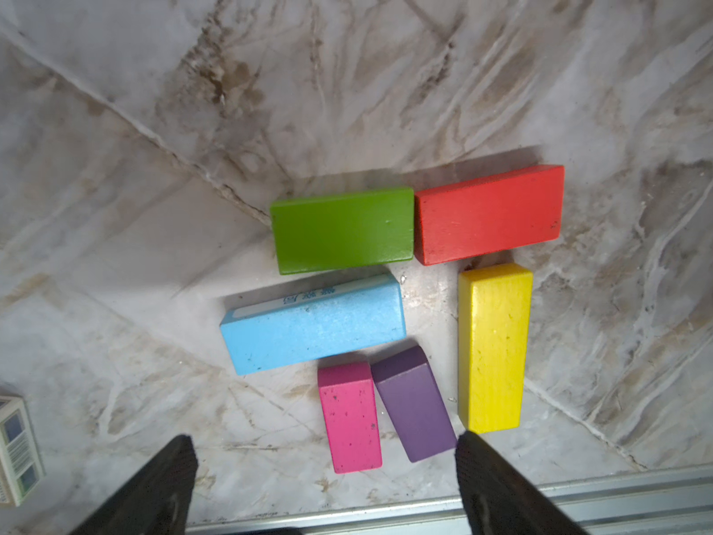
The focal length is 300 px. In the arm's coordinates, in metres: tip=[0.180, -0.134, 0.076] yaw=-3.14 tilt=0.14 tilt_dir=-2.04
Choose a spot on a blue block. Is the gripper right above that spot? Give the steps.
Blue block: at (350, 316)
Spot straight below the gripper: (318, 347)
Error right in the image: about 0.015 m
Error up in the image: about 0.015 m
Image right, in the arm's axes = (cos(yaw), sin(yaw)) = (cos(-3.14), sin(-3.14)) = (-1.000, -0.002)
Image up, in the arm's axes = (-sin(yaw), cos(yaw)) = (0.002, -1.000)
Move = error right * image right + error up * image up = 0.015 * (-1.000, -0.002) + 0.015 * (0.002, -1.000) = (-0.015, -0.015) m
Goal = tip + move = (0.180, -0.134) + (-0.015, -0.015) = (0.165, -0.149) m
Distance to move = sqrt((-0.015)^2 + (-0.015)^2) = 0.021 m
Lined up (within 0.02 m)? 0.021 >= 0.02, so no
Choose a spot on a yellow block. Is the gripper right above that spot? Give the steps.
Yellow block: at (495, 290)
Spot straight below the gripper: (318, 347)
Error right in the image: about 0.085 m
Error up in the image: about 0.026 m
Image right, in the arm's axes = (cos(yaw), sin(yaw)) = (cos(-3.14), sin(-3.14)) = (-1.000, -0.002)
Image up, in the arm's axes = (-sin(yaw), cos(yaw)) = (0.002, -1.000)
Move = error right * image right + error up * image up = 0.085 * (-1.000, -0.002) + 0.026 * (0.002, -1.000) = (-0.085, -0.026) m
Goal = tip + move = (0.180, -0.134) + (-0.085, -0.026) = (0.095, -0.160) m
Distance to move = sqrt((-0.085)^2 + (-0.026)^2) = 0.089 m
Lined up (within 0.02 m)? 0.089 >= 0.02, so no
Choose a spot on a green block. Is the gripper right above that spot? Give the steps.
Green block: at (355, 229)
Spot straight below the gripper: (318, 347)
Error right in the image: about 0.017 m
Error up in the image: about 0.054 m
Image right, in the arm's axes = (cos(yaw), sin(yaw)) = (cos(-3.14), sin(-3.14)) = (-1.000, -0.002)
Image up, in the arm's axes = (-sin(yaw), cos(yaw)) = (0.002, -1.000)
Move = error right * image right + error up * image up = 0.017 * (-1.000, -0.002) + 0.054 * (0.002, -1.000) = (-0.017, -0.054) m
Goal = tip + move = (0.180, -0.134) + (-0.017, -0.054) = (0.163, -0.188) m
Distance to move = sqrt((-0.017)^2 + (-0.054)^2) = 0.057 m
Lined up (within 0.02 m)? 0.057 >= 0.02, so no
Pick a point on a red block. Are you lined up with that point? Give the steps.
Red block: at (498, 212)
Spot straight below the gripper: (318, 347)
Error right in the image: about 0.077 m
Error up in the image: about 0.061 m
Image right, in the arm's axes = (cos(yaw), sin(yaw)) = (cos(-3.14), sin(-3.14)) = (-1.000, -0.002)
Image up, in the arm's axes = (-sin(yaw), cos(yaw)) = (0.002, -1.000)
Move = error right * image right + error up * image up = 0.077 * (-1.000, -0.002) + 0.061 * (0.002, -1.000) = (-0.077, -0.061) m
Goal = tip + move = (0.180, -0.134) + (-0.077, -0.061) = (0.103, -0.195) m
Distance to move = sqrt((-0.077)^2 + (-0.061)^2) = 0.098 m
Lined up (within 0.02 m)? 0.098 >= 0.02, so no
